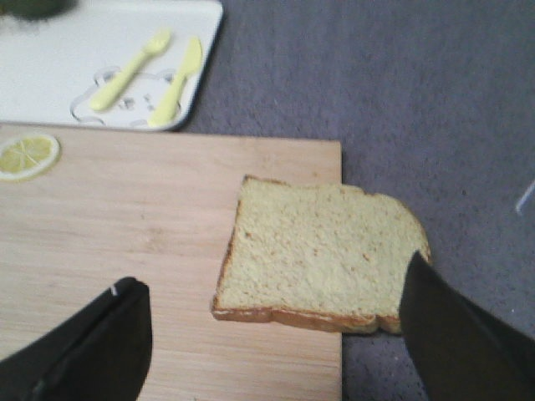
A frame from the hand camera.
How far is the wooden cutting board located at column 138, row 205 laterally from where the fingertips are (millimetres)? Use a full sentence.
I need to move sideways to line up with the wooden cutting board, and the move is 108mm to the left.
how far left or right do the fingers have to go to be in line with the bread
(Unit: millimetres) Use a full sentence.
The side offset from the fingertips to the bread works out to 34mm to the right.
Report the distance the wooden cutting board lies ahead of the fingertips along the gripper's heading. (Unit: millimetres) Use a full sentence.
In the gripper's forward direction, the gap from the tips to the wooden cutting board measures 213mm.
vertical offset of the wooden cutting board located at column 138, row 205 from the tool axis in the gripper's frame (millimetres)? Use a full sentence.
The up/down move of the end effector in its own frame that lines it up with the wooden cutting board located at column 138, row 205 is 59mm down.
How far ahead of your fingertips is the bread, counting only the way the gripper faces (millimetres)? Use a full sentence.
The remaining forward travel before the fingers are even with the bread is 157mm.
